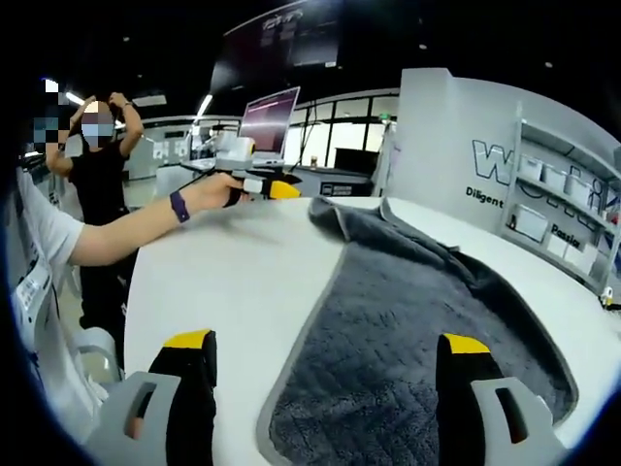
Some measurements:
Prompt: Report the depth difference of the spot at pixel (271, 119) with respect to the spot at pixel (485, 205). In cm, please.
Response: -134.1

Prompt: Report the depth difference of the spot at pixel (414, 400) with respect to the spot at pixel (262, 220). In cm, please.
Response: -34.0

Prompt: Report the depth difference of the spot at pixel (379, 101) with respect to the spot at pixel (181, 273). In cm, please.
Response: 296.1

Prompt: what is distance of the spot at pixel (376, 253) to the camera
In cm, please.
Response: 34.3

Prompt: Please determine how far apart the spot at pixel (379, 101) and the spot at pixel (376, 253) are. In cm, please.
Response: 408.5

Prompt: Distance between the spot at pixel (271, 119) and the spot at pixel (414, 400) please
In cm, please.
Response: 73.6

